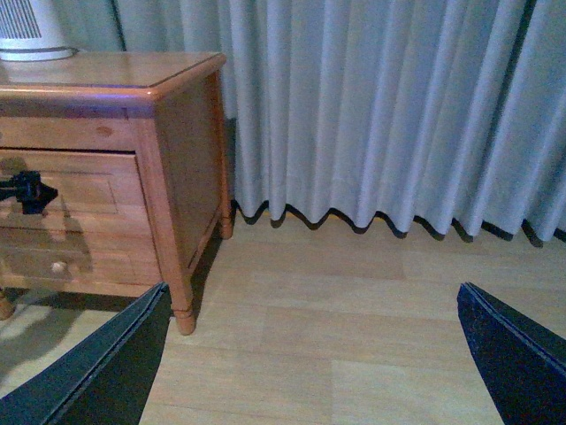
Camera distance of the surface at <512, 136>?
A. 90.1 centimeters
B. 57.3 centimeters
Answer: A. 90.1 centimeters
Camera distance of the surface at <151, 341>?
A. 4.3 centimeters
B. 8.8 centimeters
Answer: B. 8.8 centimeters
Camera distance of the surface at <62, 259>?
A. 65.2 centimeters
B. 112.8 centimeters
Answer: A. 65.2 centimeters
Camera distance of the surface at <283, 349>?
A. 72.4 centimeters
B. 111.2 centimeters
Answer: A. 72.4 centimeters
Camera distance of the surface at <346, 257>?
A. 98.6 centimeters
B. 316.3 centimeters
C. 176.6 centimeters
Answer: A. 98.6 centimeters
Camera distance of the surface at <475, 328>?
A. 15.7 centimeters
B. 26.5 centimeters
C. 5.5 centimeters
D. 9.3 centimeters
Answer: D. 9.3 centimeters
